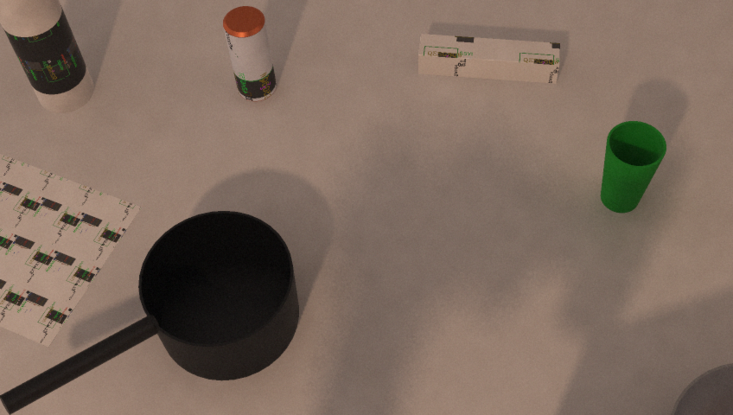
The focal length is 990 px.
The box seen at (488,58) has a depth from the camera of 132 centimeters.
The Euclidean distance from pixel (348,114) to the pot seen at (200,303) measures 33 centimeters.
The vector from the cup seen at (632,150) to the can seen at (250,53) has a length of 49 centimeters.
